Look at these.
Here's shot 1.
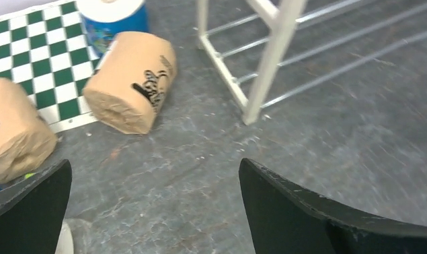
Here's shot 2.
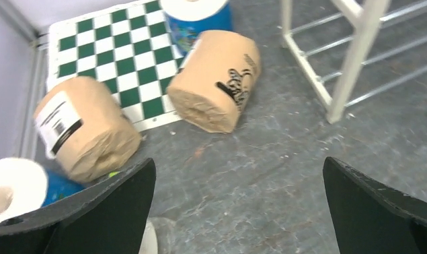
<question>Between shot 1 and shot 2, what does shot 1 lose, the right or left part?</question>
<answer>left</answer>
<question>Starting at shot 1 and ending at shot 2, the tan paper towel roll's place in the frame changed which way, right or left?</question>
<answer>right</answer>
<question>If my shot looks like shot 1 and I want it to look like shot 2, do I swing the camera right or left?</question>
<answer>left</answer>
